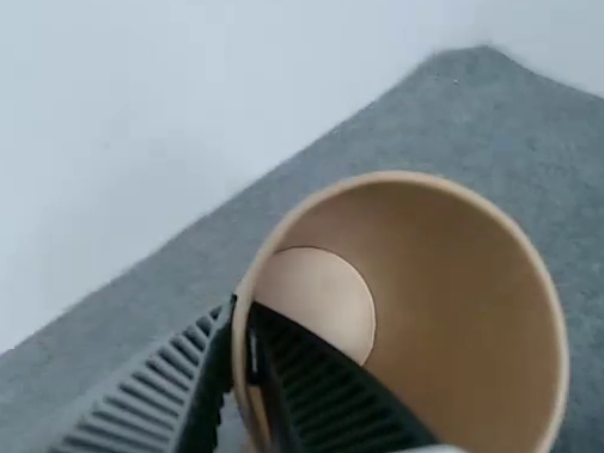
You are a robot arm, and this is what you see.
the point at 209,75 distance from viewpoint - 17 inches
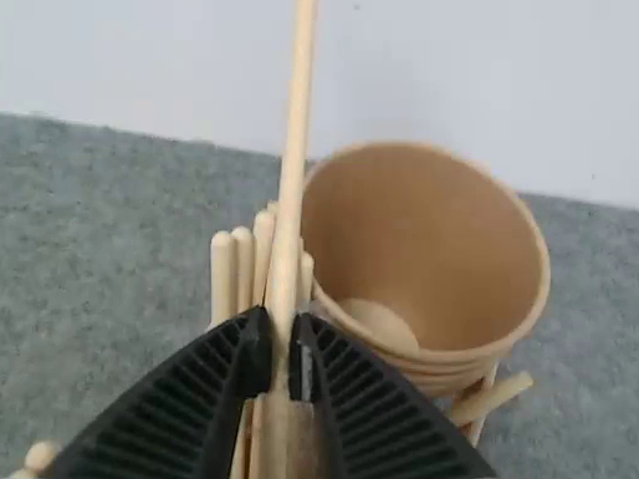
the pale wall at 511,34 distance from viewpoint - 14 inches
